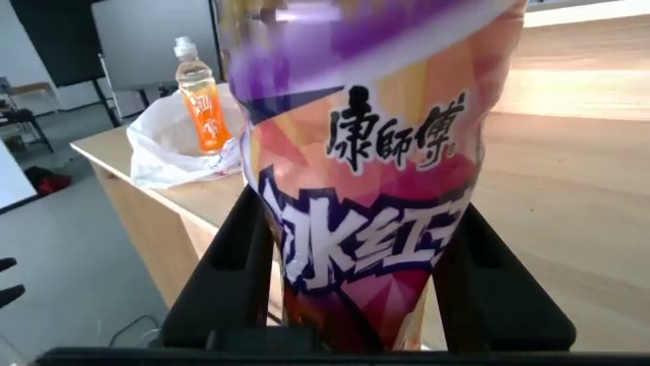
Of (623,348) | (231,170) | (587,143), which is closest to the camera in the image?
(623,348)

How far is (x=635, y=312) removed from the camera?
8.86 inches

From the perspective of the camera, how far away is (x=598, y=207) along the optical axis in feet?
1.058

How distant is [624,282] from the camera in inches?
9.74

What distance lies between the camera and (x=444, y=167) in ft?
0.222

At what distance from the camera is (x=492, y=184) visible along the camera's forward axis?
0.396 metres

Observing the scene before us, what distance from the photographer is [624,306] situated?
0.756ft

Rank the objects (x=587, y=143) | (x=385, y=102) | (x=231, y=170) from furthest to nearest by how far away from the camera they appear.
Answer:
(x=231, y=170) → (x=587, y=143) → (x=385, y=102)

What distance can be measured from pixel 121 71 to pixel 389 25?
1.554m

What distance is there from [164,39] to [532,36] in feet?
3.530

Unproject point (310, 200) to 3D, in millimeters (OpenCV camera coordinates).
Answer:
(-3, 3, 70)

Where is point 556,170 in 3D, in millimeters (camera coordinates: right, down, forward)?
(279, -18, 396)

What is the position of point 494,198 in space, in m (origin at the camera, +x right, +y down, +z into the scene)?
(0.190, 0.015, 0.370)

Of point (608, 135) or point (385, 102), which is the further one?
point (608, 135)

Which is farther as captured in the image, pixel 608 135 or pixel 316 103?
pixel 608 135

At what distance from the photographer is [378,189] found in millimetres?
67

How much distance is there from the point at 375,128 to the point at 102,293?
7.243 ft

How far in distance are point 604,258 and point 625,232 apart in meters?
0.045

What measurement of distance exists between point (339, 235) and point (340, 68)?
1.37 inches

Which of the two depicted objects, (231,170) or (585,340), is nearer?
(585,340)

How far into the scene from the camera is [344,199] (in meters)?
0.068

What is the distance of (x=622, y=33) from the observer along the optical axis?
42.1cm

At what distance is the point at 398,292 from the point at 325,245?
0.079 feet
